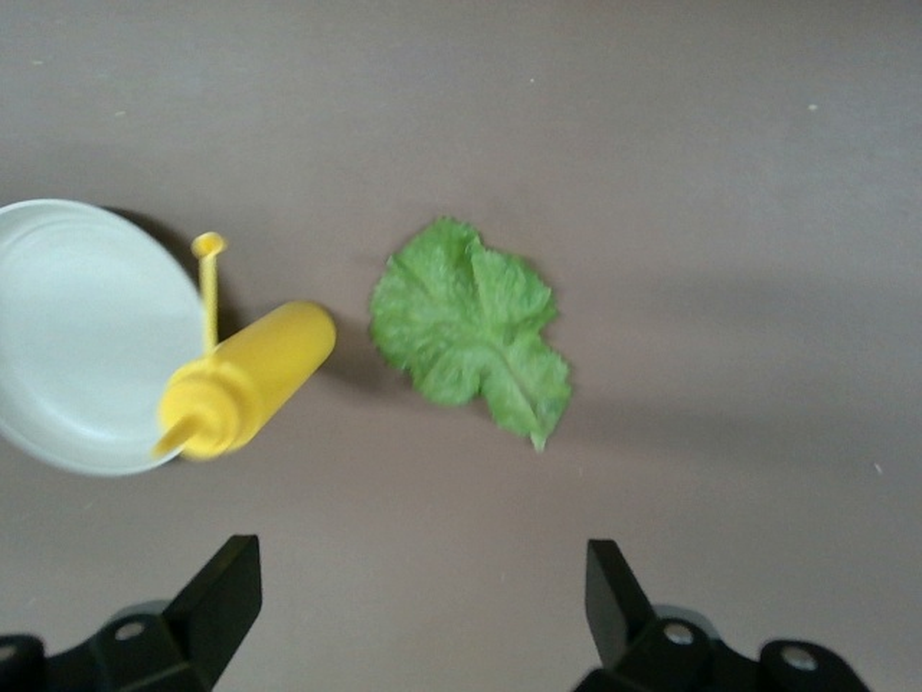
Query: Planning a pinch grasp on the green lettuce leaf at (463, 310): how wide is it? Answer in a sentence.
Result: The estimated width of the green lettuce leaf at (463, 310) is 14.1 centimeters.
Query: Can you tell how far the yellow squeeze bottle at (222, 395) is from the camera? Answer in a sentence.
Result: Looking through the camera, the yellow squeeze bottle at (222, 395) is about 25.1 centimeters away.
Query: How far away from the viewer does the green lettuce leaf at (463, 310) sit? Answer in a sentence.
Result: The photo places the green lettuce leaf at (463, 310) at a depth of 37.0 centimeters.
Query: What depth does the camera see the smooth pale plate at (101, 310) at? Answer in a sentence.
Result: Measured from the camera, the smooth pale plate at (101, 310) is 39.7 centimeters away.
